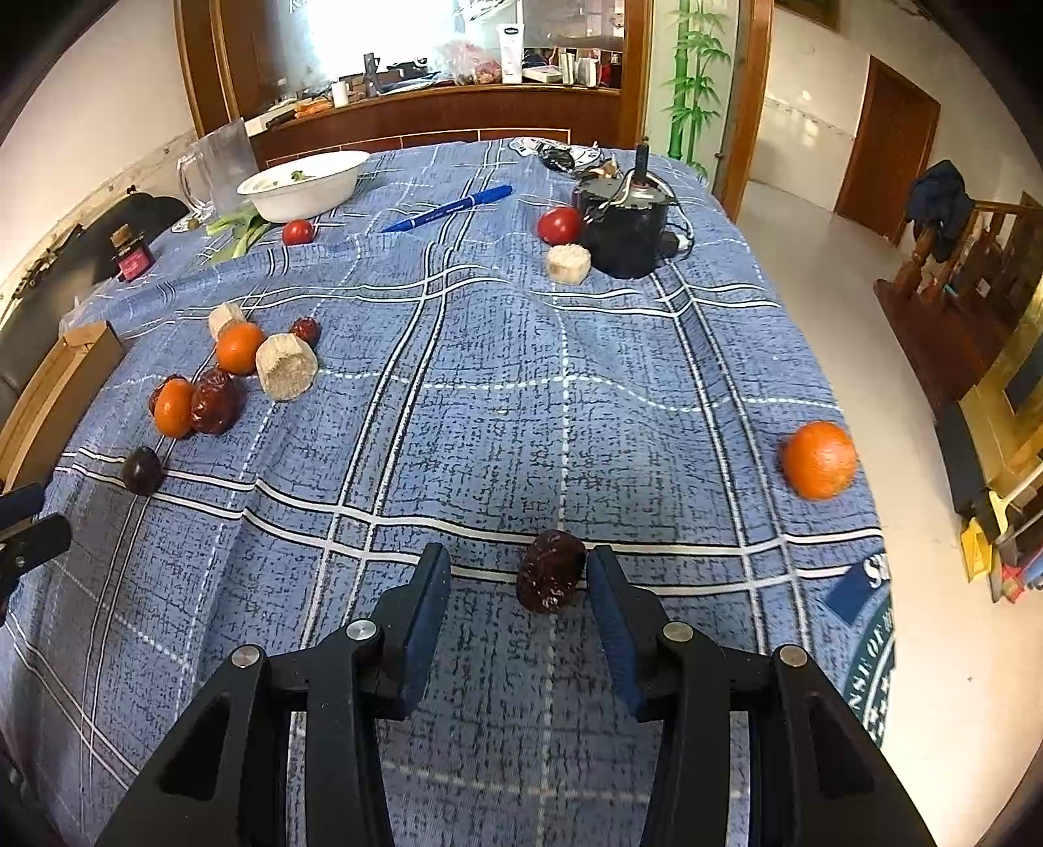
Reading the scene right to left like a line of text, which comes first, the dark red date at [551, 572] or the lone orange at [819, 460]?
the lone orange

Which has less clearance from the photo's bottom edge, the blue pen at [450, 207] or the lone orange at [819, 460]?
the lone orange

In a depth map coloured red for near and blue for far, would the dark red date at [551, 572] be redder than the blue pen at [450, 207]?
yes

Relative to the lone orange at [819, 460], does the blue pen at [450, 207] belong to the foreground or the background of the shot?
the background

